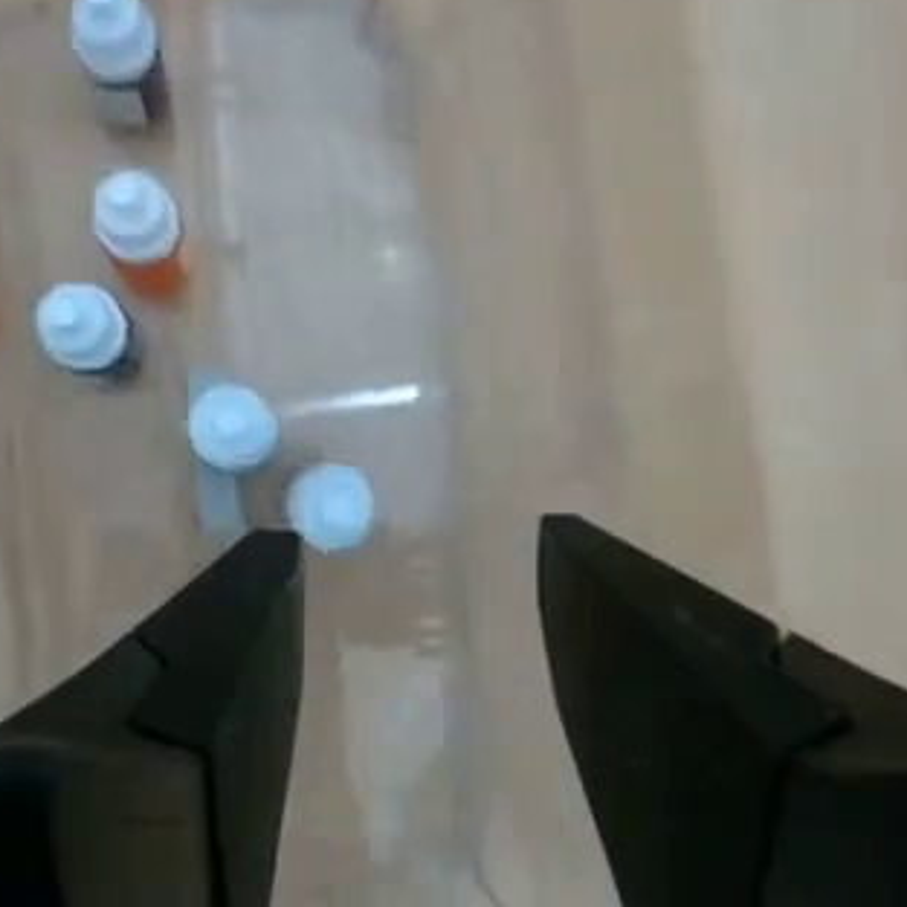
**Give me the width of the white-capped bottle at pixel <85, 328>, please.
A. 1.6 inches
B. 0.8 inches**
B. 0.8 inches

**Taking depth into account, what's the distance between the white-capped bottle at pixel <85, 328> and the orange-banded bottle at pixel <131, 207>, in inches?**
1.0 inches

